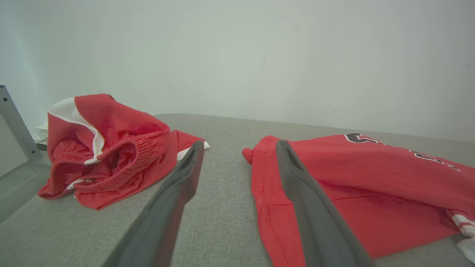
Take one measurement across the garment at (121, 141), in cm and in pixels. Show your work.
Physical size: about 13.3 cm
Endpoints: (109, 204), (129, 108)
Apparent size = sqrt((129 - 109)^2 + (204 - 108)^2) = 98 px
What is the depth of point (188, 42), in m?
0.58
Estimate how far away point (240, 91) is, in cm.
63.9
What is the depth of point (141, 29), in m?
0.58
